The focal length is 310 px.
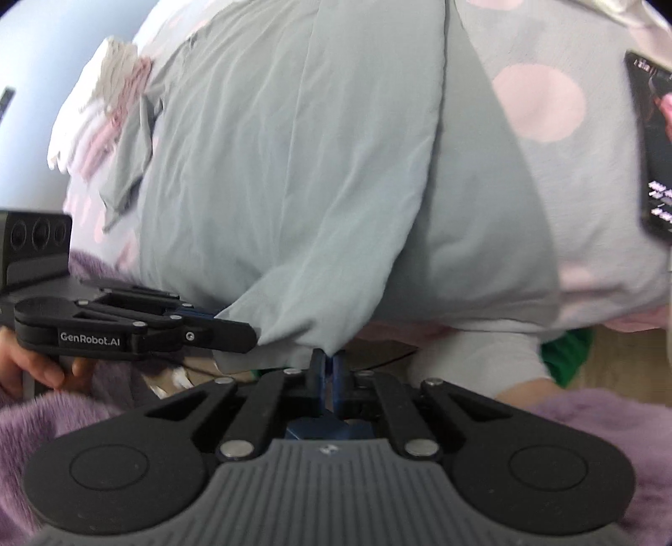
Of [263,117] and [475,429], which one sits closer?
[475,429]

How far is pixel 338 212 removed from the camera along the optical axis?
22.4 cm

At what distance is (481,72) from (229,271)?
0.884ft

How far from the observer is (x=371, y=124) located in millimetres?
218

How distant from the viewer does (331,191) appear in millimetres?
230

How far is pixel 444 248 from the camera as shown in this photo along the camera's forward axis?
0.19 m

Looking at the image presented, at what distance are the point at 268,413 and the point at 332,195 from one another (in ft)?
0.62

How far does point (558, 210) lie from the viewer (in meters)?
0.15

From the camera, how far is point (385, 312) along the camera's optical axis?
9.38 inches

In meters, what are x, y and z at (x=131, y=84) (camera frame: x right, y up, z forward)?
(-0.424, 0.426, 0.475)

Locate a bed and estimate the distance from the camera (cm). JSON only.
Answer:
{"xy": [546, 177], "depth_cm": 15.5}

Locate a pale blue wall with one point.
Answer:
(46,63)

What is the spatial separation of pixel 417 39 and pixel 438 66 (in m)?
0.04

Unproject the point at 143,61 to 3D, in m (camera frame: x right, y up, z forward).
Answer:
(-0.432, 0.517, 0.499)

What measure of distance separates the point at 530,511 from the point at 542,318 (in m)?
0.20

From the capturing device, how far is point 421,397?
0.08 m

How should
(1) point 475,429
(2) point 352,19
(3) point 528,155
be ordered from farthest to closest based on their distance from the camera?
(2) point 352,19, (3) point 528,155, (1) point 475,429

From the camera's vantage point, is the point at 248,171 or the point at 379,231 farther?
the point at 248,171

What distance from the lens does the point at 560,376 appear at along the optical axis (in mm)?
434
